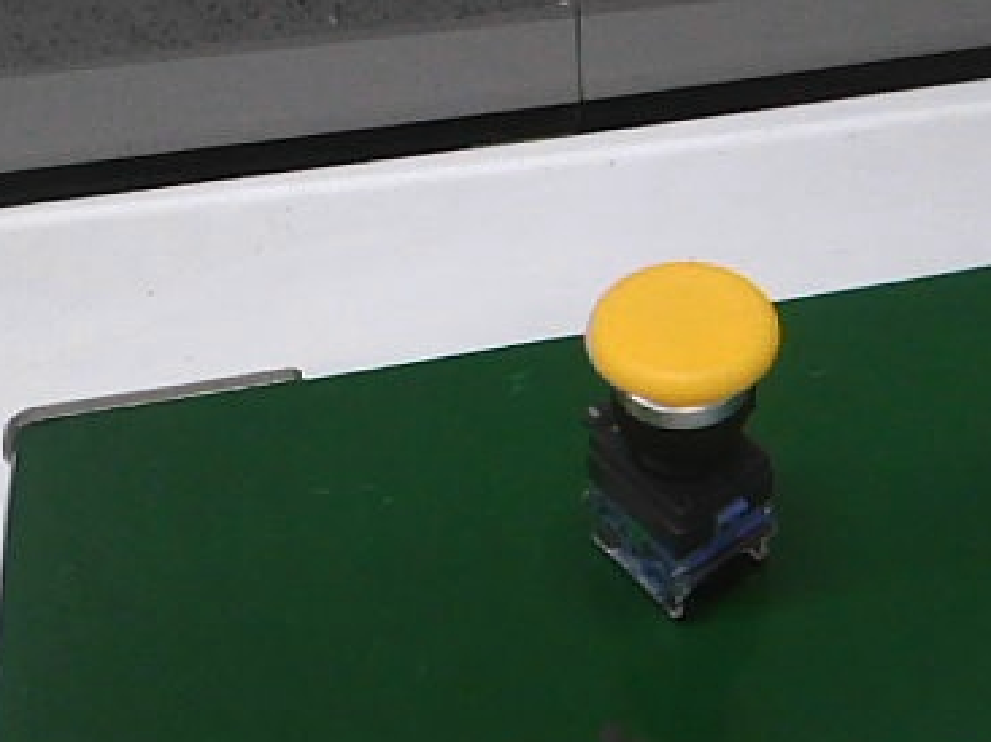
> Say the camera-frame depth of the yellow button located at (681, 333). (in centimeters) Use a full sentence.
Looking through the camera, the yellow button located at (681, 333) is about 25.0 cm away.
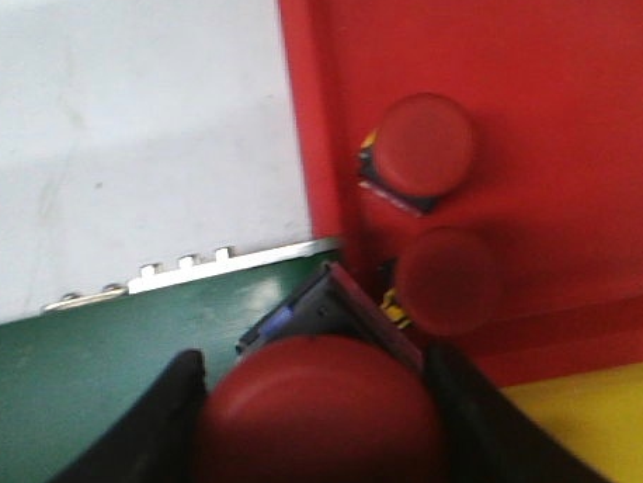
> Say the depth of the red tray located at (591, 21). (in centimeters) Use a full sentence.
Looking through the camera, the red tray located at (591, 21) is about 32.4 cm away.
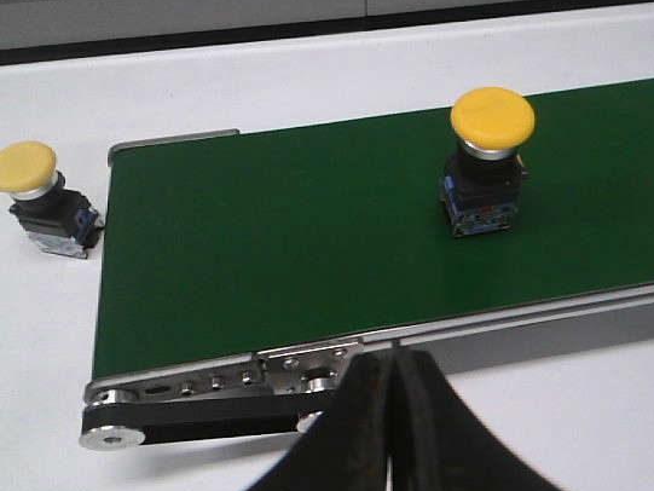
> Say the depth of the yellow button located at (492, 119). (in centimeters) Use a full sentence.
Looking through the camera, the yellow button located at (492, 119) is about 27.8 cm away.
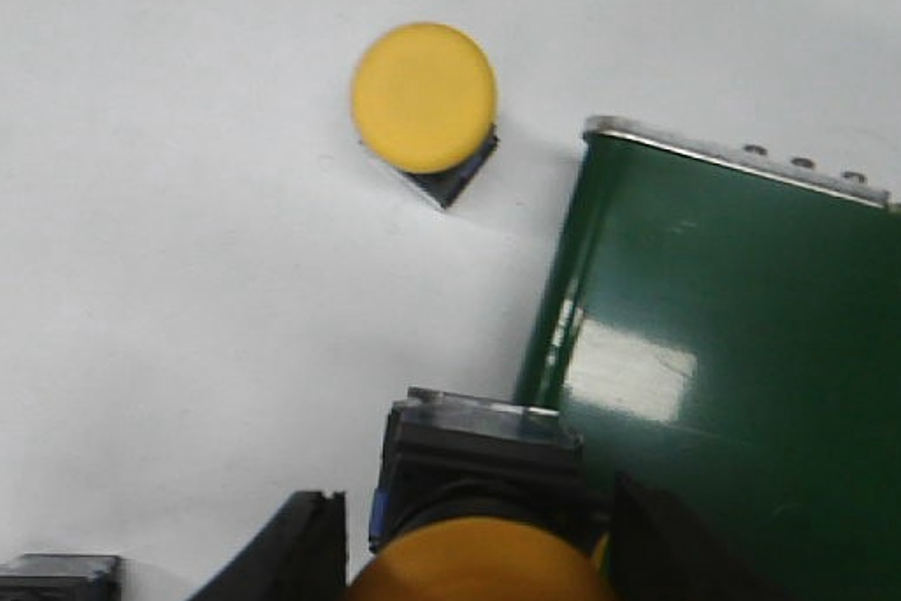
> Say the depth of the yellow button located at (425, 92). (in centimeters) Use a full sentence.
Looking through the camera, the yellow button located at (425, 92) is about 22.5 cm away.
